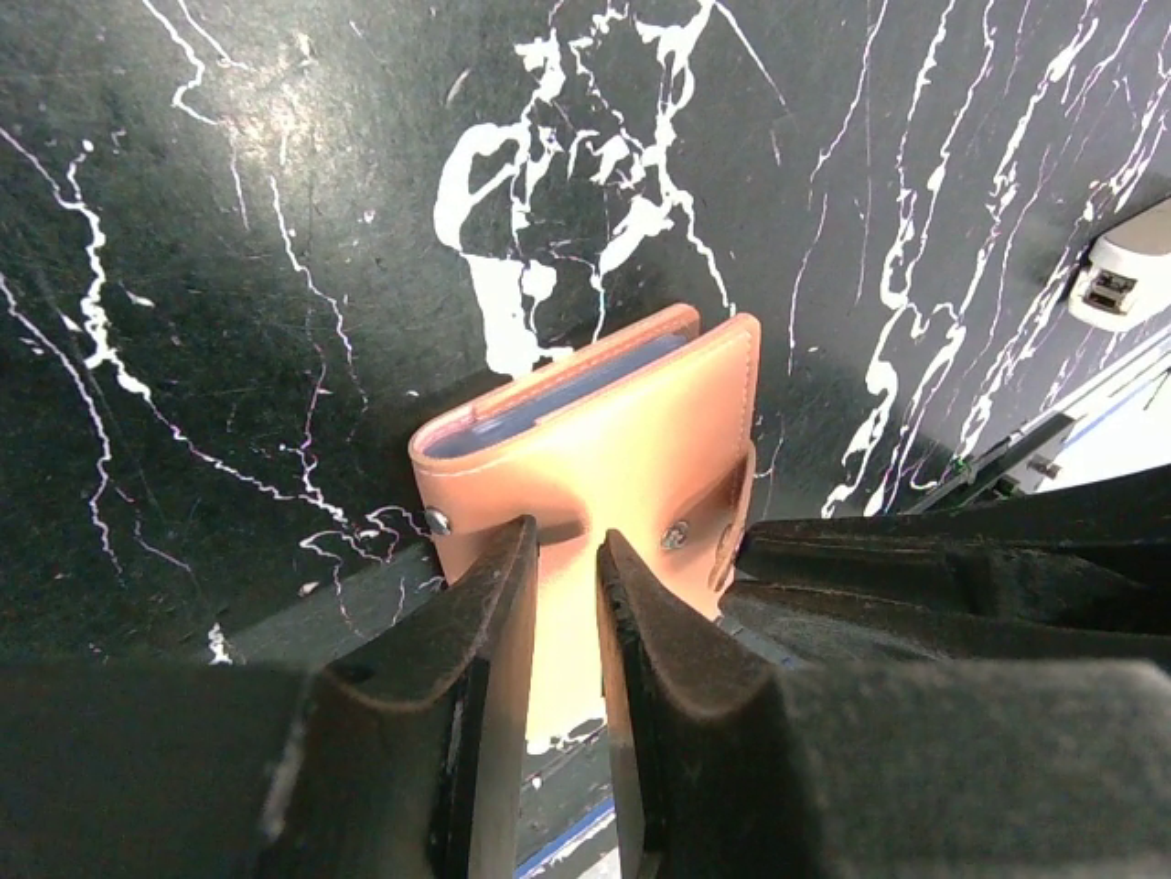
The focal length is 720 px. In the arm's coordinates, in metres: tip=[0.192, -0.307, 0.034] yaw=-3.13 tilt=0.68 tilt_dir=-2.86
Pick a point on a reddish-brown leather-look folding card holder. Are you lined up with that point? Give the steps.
Reddish-brown leather-look folding card holder: pixel (624, 434)
Where the gripper would land if lowered straight down: (559, 532)
Gap right in the picture ≈ 0.016 m
Gap up in the picture ≈ 0.019 m
Picture right, in the arm's axes = (cos(yaw), sin(yaw)) = (cos(-3.13), sin(-3.13)) = (-1.000, -0.012)
Picture up, in the arm's axes = (-sin(yaw), cos(yaw)) = (0.012, -1.000)
Move = gap right * picture right + gap up * picture up = 0.016 * (-1.000, -0.012) + 0.019 * (0.012, -1.000) = (-0.016, -0.019) m
Target = tip + move = (0.192, -0.307) + (-0.016, -0.019) = (0.176, -0.326) m
Length of the move = sqrt((-0.016)^2 + (-0.019)^2) = 0.025 m
Lined up (within 0.02 m)? 0.025 >= 0.02, so no
